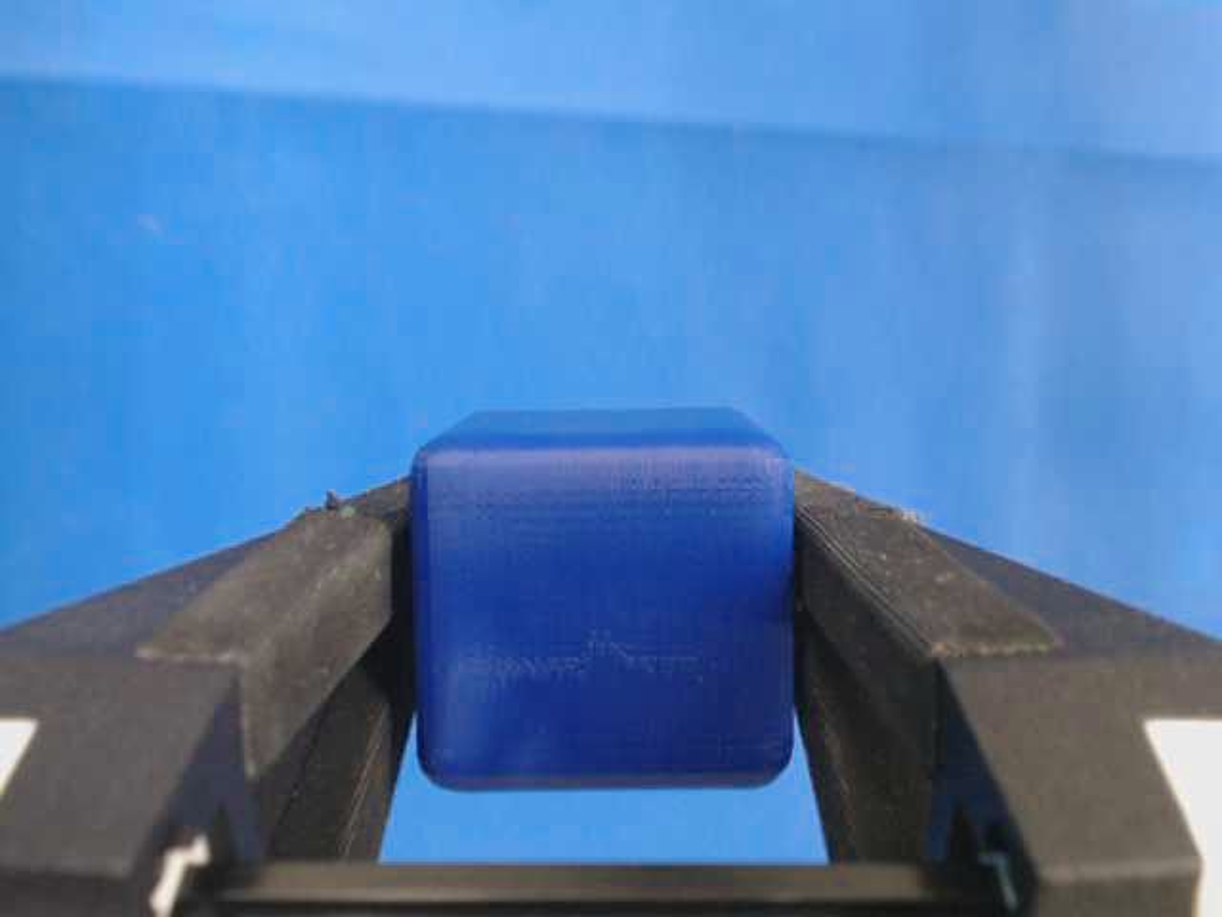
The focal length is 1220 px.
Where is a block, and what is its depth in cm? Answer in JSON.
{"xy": [602, 598], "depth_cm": 12.9}
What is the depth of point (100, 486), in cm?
34.3
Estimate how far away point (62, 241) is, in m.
0.34
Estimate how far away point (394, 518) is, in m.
0.14
